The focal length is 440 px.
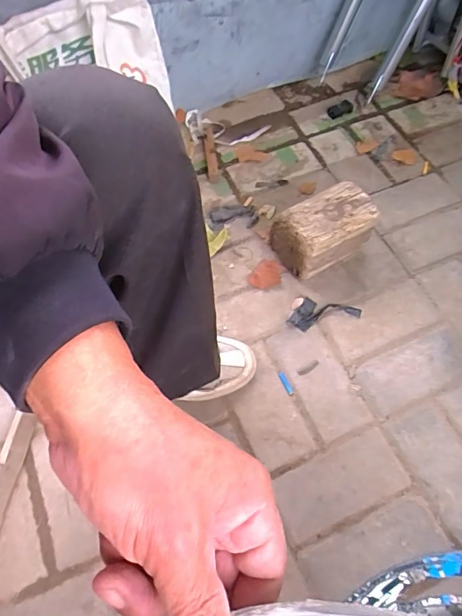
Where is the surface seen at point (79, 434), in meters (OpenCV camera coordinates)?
(-0.063, 0.053, 0.184)

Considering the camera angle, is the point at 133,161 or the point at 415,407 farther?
the point at 415,407

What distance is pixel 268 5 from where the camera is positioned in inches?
37.02

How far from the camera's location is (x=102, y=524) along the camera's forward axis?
0.577ft

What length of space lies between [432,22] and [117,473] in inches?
53.16

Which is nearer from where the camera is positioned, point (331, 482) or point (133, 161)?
point (133, 161)

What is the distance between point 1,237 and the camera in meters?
0.186

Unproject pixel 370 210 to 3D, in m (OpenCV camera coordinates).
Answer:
(0.232, -0.161, 0.732)

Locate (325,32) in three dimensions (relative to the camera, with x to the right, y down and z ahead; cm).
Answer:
(22.9, -66.6, 106.9)

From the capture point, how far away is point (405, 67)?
3.856ft

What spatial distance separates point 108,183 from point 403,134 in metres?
0.939

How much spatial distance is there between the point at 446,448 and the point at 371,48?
41.08 inches

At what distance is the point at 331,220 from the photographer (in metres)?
0.718

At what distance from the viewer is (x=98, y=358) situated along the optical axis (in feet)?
0.630

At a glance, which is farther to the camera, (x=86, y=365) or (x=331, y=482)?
(x=331, y=482)

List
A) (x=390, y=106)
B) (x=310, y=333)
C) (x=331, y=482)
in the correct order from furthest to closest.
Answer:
(x=390, y=106) > (x=310, y=333) > (x=331, y=482)

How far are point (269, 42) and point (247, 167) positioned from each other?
316 millimetres

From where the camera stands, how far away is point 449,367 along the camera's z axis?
0.732m

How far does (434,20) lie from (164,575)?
137.1 centimetres

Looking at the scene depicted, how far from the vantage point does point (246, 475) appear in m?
0.203

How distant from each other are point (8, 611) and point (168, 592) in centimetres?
55.5

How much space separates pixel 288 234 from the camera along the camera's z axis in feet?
2.397

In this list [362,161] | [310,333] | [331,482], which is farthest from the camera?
[362,161]
